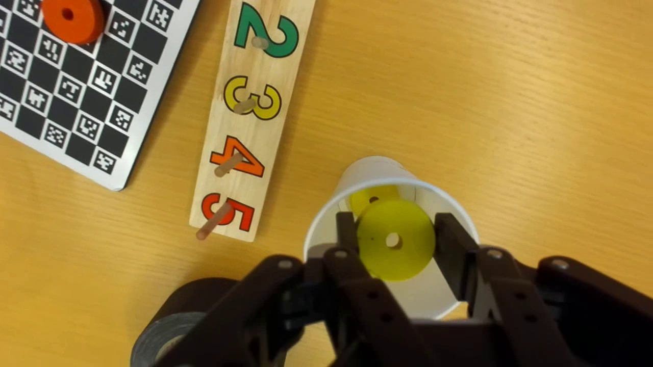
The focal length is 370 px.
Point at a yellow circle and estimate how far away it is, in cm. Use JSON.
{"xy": [395, 231], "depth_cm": 17.0}
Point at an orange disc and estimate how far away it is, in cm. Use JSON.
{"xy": [73, 17], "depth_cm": 24.7}
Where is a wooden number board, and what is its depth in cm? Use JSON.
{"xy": [257, 74], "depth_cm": 26.1}
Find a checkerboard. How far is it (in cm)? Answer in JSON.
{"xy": [82, 90], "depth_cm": 27.1}
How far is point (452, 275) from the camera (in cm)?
14.5
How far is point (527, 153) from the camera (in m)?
0.282
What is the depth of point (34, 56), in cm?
26.5
